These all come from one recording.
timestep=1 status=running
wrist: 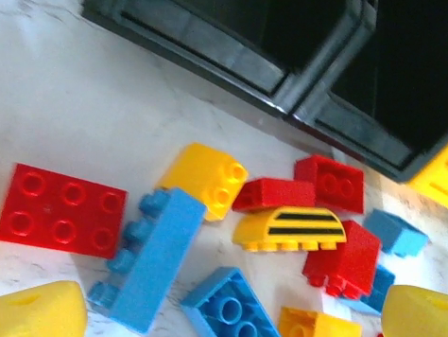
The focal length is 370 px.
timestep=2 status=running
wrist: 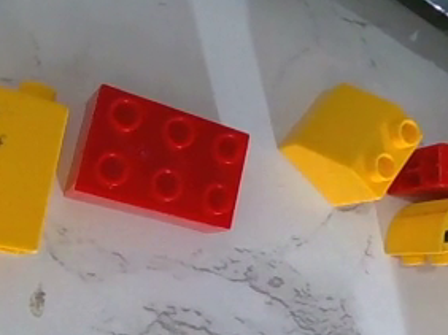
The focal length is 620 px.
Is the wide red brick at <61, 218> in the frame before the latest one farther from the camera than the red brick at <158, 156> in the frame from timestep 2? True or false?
false
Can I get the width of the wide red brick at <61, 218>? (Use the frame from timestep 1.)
0.030 m
